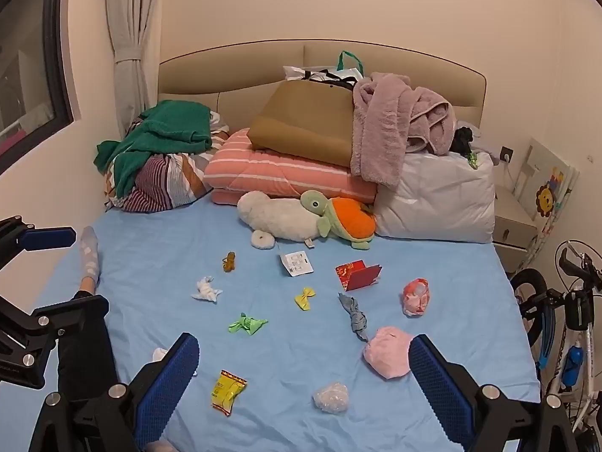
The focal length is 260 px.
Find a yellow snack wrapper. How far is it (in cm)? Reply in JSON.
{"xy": [229, 385], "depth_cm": 48.0}
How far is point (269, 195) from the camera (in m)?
0.861
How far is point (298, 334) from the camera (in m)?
0.601
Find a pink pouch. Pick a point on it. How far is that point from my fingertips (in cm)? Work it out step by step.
Where the fingertips would meet: at (305, 337), depth ≈ 12.9 cm
Pink pouch: at (415, 293), depth ≈ 61.8 cm
Forward = object depth - fingertip depth = 61.8 - 12.9 = 48.9 cm
Right of the fingertips ≈ 28.3 cm
Down from the fingertips ≈ 3.5 cm
Straight-line distance = √(forward² + right² + down²) = √(48.9² + 28.3² + 3.5²) = 56.6 cm
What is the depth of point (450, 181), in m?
0.700
